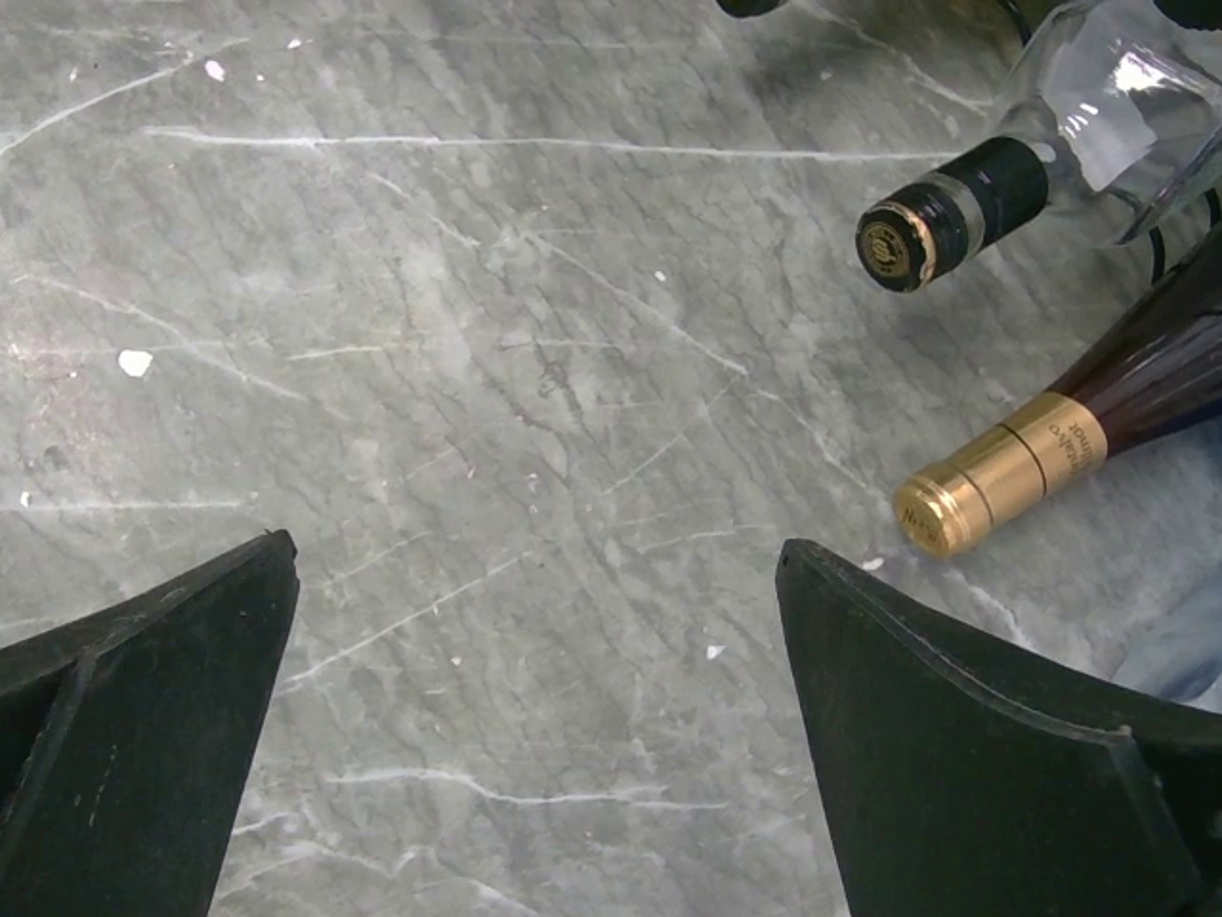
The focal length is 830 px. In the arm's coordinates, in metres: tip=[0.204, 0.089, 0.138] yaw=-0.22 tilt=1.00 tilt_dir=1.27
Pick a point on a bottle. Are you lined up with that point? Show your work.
Bottle: at (1152, 90)
Spot straight below the gripper: (495, 559)
Error right in the image ≈ 0.194 m
Error up in the image ≈ 0.141 m
Image right, in the arm's axes = (cos(yaw), sin(yaw)) = (cos(-0.22), sin(-0.22)) = (0.976, -0.218)
Image up, in the arm's axes = (-sin(yaw), cos(yaw)) = (0.218, 0.976)
Move = error right * image right + error up * image up = 0.194 * (0.976, -0.218) + 0.141 * (0.218, 0.976) = (0.220, 0.095) m
Goal = tip + move = (0.204, 0.089) + (0.220, 0.095) = (0.424, 0.184) m
Length of the move = sqrt(0.220^2 + 0.095^2) = 0.240 m
Lined up (within 0.02 m)? 0.240 >= 0.02, so no
